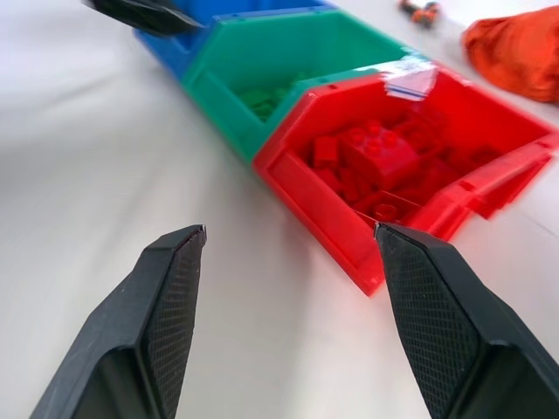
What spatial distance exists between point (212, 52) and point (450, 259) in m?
0.278

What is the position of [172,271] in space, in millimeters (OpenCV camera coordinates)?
(-21, 13, 72)

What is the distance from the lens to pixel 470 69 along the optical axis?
519mm

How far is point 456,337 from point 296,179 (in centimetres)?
17.9

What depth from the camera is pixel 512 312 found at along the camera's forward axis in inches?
2.41

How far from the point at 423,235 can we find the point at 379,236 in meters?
0.018

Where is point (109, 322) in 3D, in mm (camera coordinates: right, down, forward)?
(-29, 20, 60)

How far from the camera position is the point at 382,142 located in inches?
10.23

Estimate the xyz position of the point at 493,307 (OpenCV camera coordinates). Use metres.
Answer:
(0.040, 0.018, 0.062)

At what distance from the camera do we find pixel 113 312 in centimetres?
6.2

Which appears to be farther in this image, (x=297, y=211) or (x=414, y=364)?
(x=297, y=211)

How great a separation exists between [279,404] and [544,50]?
20.28 inches

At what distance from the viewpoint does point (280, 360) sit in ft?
0.610

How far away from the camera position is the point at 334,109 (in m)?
0.247

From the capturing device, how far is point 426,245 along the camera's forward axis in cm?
7.7

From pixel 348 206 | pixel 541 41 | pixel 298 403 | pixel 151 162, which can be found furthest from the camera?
pixel 541 41

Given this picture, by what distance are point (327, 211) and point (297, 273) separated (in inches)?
1.77

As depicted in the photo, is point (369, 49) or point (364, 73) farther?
point (369, 49)

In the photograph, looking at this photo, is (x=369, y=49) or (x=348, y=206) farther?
(x=369, y=49)

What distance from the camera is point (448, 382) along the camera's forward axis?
64mm

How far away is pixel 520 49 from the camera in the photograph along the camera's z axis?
0.440 meters

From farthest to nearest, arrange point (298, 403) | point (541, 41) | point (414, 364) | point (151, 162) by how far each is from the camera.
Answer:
1. point (541, 41)
2. point (151, 162)
3. point (298, 403)
4. point (414, 364)

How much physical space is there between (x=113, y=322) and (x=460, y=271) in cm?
6.7
